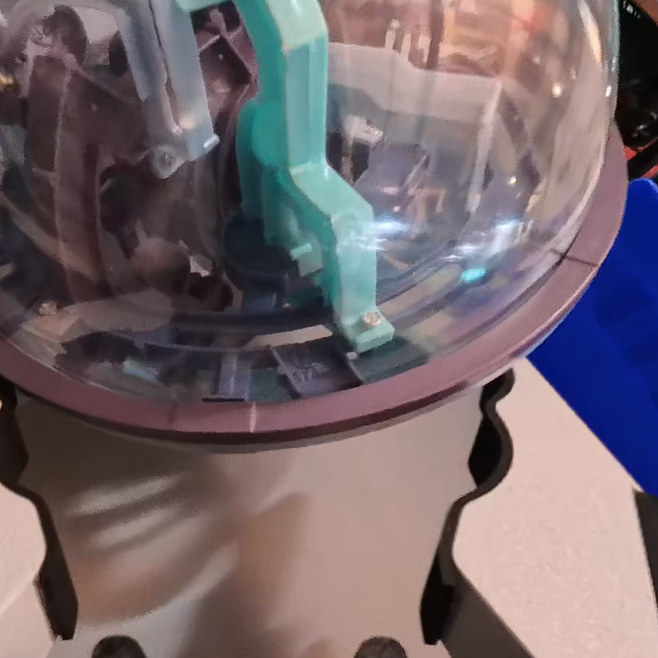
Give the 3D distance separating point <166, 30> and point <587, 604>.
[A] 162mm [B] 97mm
B
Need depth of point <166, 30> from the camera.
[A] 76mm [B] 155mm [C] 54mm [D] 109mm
A
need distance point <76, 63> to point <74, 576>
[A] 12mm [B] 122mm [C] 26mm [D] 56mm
B
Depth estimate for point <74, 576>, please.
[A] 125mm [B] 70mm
A
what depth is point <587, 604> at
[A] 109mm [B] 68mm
B
